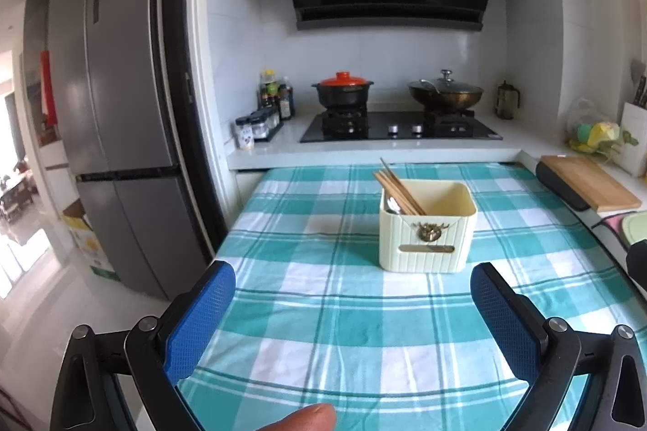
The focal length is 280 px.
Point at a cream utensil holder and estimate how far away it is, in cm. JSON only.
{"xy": [433, 243], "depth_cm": 44.6}
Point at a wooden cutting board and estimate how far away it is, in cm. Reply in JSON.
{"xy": [579, 181], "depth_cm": 58.0}
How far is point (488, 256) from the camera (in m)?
0.50
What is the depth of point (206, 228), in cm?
96.9
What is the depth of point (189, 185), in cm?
88.7
